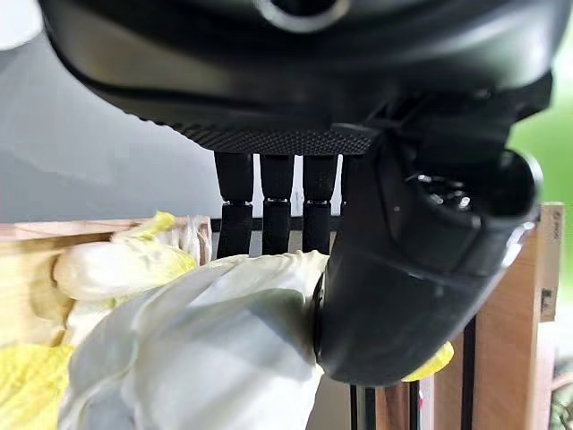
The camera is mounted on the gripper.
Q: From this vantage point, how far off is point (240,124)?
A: approximately 6.3 cm
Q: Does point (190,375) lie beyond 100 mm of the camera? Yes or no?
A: no
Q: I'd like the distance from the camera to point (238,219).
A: approximately 14.9 cm
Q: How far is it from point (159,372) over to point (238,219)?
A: approximately 9.0 cm
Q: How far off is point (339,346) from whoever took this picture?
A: approximately 7.0 cm
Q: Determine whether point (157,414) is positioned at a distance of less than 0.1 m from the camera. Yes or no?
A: yes
